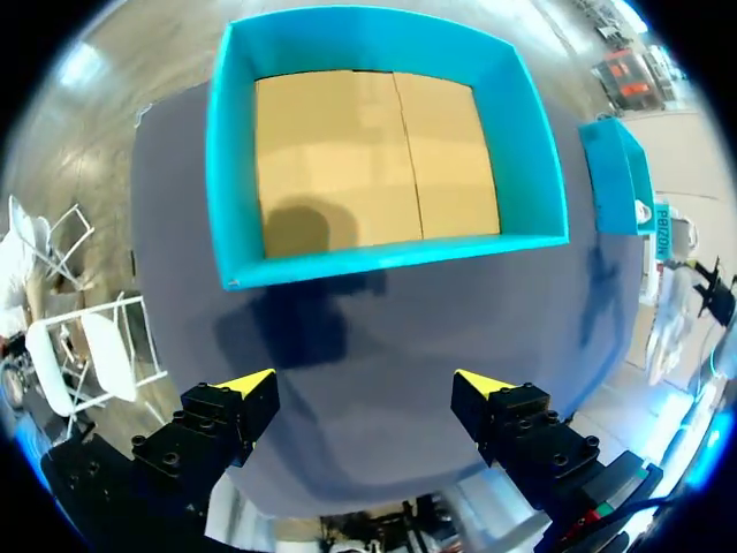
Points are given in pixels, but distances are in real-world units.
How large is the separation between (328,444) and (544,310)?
50.2 centimetres

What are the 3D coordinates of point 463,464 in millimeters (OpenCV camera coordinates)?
(248, 468, 458)

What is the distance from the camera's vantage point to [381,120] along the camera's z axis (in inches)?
11.41

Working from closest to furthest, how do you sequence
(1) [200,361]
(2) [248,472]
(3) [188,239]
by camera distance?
1. (3) [188,239]
2. (1) [200,361]
3. (2) [248,472]

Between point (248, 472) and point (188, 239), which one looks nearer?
point (188, 239)

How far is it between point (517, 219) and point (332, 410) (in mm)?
418

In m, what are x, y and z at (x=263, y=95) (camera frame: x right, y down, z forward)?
(-0.148, -0.269, 0.249)

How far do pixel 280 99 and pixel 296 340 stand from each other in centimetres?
34.6

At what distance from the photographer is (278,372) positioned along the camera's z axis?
0.33 m

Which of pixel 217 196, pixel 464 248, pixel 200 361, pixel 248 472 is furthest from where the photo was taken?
pixel 248 472

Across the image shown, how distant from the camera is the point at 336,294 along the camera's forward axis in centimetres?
32.5

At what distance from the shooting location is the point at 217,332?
0.989ft

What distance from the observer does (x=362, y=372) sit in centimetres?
35.3

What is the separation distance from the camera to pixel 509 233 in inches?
13.08

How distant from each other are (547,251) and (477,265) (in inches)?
7.61

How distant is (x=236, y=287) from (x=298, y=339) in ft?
0.58

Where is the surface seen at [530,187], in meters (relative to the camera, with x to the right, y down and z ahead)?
(0.227, -0.132, 0.263)

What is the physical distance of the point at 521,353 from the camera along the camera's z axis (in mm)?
416

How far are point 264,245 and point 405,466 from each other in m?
0.51

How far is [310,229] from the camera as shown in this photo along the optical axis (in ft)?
0.99

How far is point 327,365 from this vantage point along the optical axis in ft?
1.12

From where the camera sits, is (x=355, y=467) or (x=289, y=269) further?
(x=355, y=467)

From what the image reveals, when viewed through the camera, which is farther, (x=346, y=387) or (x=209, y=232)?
(x=346, y=387)
